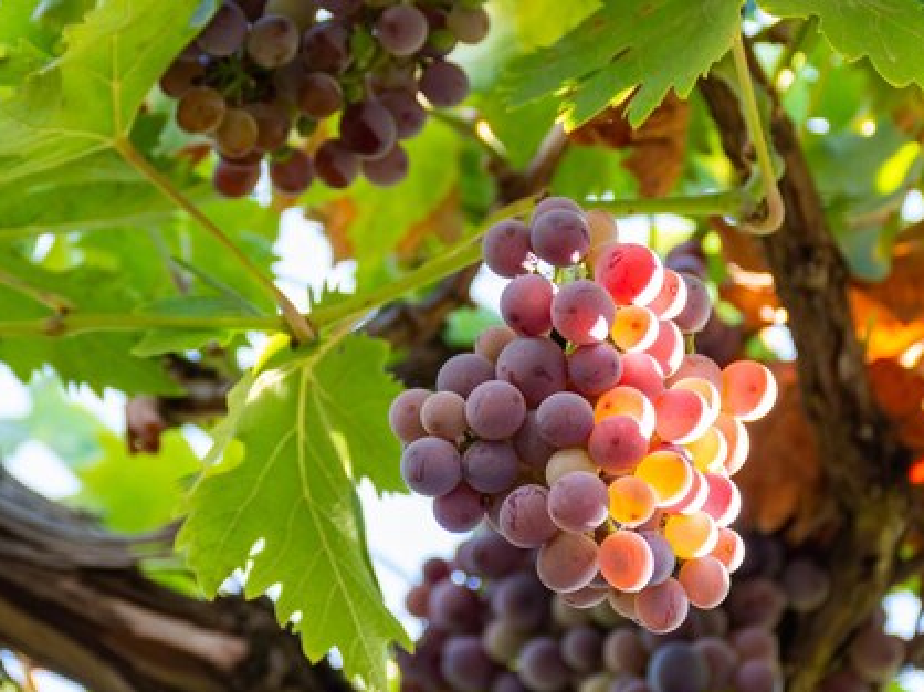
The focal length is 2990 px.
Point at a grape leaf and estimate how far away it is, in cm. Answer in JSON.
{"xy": [303, 498], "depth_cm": 90.6}
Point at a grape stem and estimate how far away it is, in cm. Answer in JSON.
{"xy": [222, 237], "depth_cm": 90.5}
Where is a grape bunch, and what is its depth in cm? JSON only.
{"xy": [591, 421], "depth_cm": 77.3}
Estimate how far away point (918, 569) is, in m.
1.183
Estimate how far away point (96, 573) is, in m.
1.146
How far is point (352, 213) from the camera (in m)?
1.291
